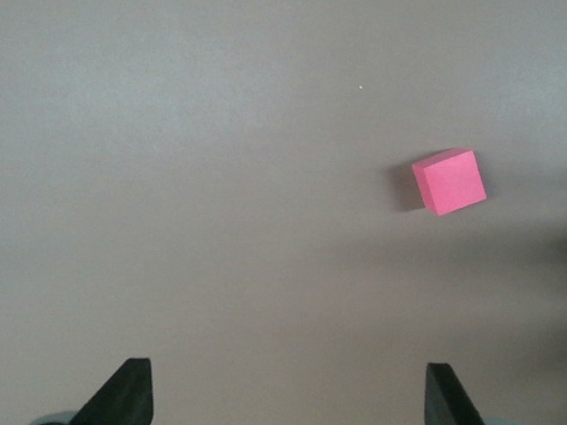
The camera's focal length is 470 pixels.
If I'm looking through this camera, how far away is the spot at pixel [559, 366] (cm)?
Roughly 61.0 centimetres
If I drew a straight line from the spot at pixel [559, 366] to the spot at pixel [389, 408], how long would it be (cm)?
Roughly 24.1 centimetres
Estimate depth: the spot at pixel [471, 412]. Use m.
Roughly 0.116 metres
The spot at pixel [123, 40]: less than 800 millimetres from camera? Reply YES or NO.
YES
